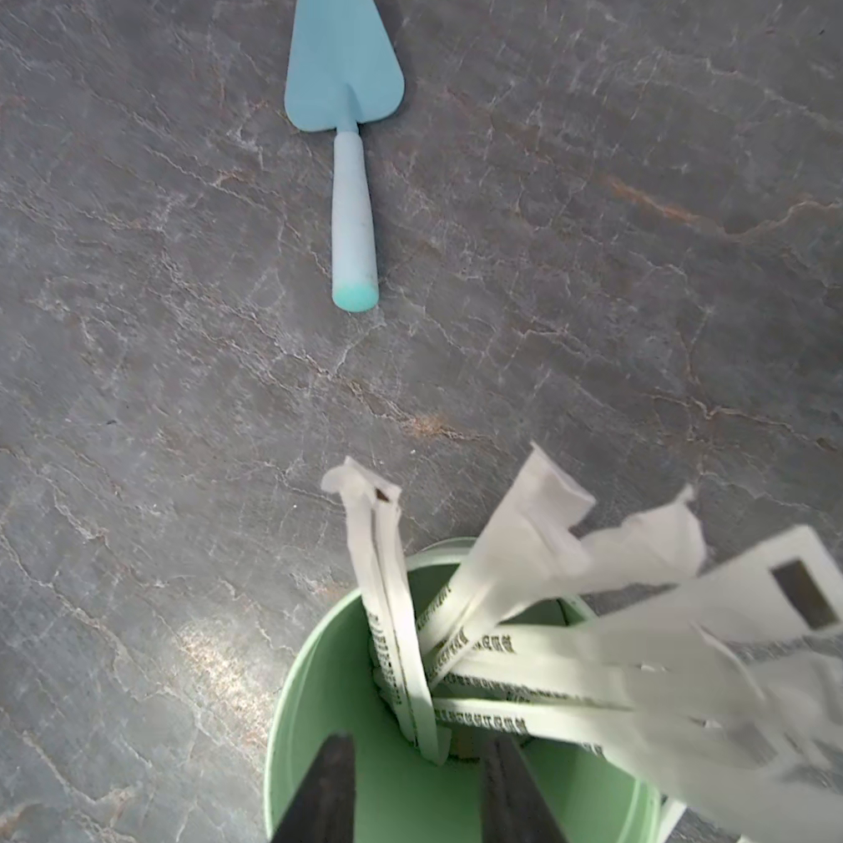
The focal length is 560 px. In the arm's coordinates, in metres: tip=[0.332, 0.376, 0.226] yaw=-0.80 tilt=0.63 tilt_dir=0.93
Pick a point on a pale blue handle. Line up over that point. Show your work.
Pale blue handle: pixel (354, 266)
Going straight down, the gripper lands at: (442, 671)
Offset right in the image ≈ -0.053 m
Offset up in the image ≈ 0.174 m
Image right, in the arm's axes = (cos(yaw), sin(yaw)) = (cos(-0.80), sin(-0.80)) = (0.697, -0.717)
Image up, in the arm's axes = (-sin(yaw), cos(yaw)) = (0.717, 0.697)
Move = offset right · image right + offset up · image up = -0.053 · (0.697, -0.717) + 0.174 · (0.717, 0.697) = (0.088, 0.159) m
Goal = tip + move = (0.332, 0.376) + (0.088, 0.159) = (0.420, 0.535) m
Length of the move = √(0.088² + 0.159²) = 0.182 m
Lined up before the move (within 0.02 m)? 0.182 ≥ 0.02, so no
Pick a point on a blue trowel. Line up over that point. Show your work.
Blue trowel: pixel (343, 78)
Going straight down, the gripper lands at: (442, 671)
Offset right in the image ≈ -0.067 m
Offset up in the image ≈ 0.293 m
Image right, in the arm's axes = (cos(yaw), sin(yaw)) = (cos(-0.80), sin(-0.80)) = (0.697, -0.717)
Image up, in the arm's axes = (-sin(yaw), cos(yaw)) = (0.717, 0.697)
Move = offset right · image right + offset up · image up = -0.067 · (0.697, -0.717) + 0.293 · (0.717, 0.697) = (0.163, 0.252) m
Goal = tip + move = (0.332, 0.376) + (0.163, 0.252) = (0.495, 0.628) m
Length of the move = √(0.163² + 0.252²) = 0.300 m
Lined up before the move (within 0.02 m)? 0.300 ≥ 0.02, so no
